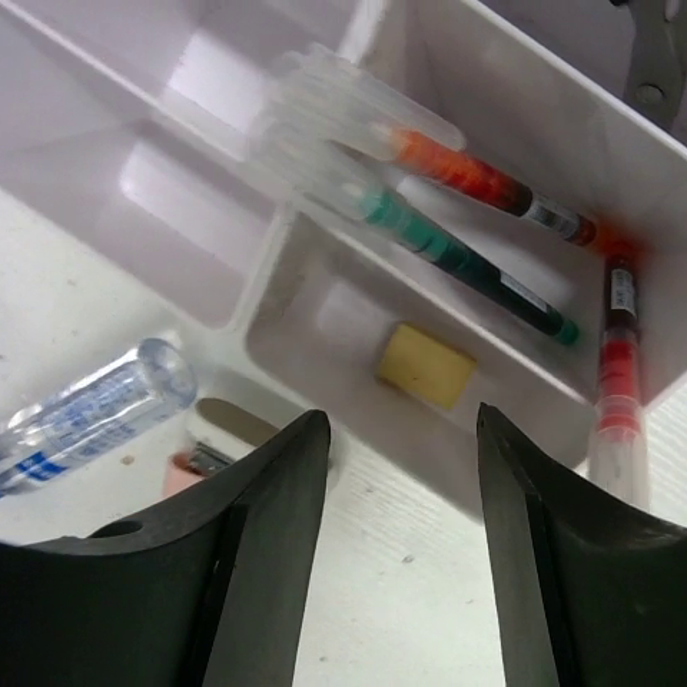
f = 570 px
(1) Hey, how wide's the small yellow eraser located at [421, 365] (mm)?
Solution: 22 mm, roughly.
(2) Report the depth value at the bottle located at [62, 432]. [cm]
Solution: Looks like 21.0 cm.
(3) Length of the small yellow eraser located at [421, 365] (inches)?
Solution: 1.3 in end to end.
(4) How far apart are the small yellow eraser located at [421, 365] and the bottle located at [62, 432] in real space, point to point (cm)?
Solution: I get 13.7 cm.
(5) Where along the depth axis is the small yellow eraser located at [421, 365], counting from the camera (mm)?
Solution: Its depth is about 212 mm.
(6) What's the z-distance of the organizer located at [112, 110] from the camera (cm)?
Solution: Its depth is about 19.7 cm.
